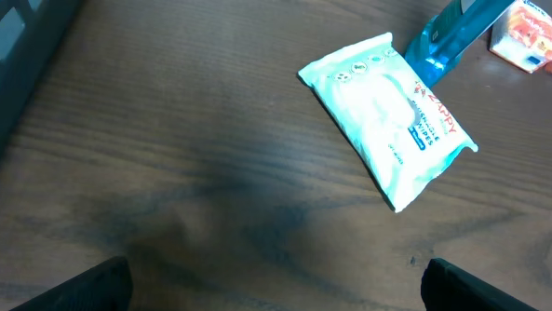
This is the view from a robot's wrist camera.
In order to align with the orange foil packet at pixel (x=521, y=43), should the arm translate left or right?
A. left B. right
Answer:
B
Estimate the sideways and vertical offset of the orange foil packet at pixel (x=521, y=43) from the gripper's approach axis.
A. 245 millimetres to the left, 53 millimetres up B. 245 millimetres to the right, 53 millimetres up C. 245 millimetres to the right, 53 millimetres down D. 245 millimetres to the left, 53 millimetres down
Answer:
B
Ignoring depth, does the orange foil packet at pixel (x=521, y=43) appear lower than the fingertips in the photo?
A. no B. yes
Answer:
A
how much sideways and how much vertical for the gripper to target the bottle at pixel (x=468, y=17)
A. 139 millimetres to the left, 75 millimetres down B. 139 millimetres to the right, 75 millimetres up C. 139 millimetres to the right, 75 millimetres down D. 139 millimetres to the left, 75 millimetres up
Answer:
B
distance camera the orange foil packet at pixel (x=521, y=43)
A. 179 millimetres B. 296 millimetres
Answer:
B
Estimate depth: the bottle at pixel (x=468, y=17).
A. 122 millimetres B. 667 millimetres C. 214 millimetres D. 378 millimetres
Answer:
C
